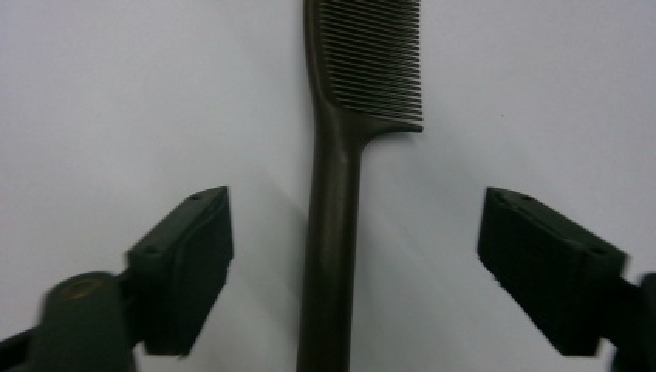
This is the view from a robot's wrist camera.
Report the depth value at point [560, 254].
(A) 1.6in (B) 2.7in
(B) 2.7in
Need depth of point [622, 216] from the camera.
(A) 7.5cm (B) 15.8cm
(B) 15.8cm
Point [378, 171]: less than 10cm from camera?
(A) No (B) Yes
(A) No
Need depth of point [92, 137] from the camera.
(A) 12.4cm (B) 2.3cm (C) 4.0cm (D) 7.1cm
(A) 12.4cm
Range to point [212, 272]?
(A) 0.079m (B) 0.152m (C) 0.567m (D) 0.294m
(A) 0.079m
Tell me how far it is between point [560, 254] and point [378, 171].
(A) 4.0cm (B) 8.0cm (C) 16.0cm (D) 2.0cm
(B) 8.0cm
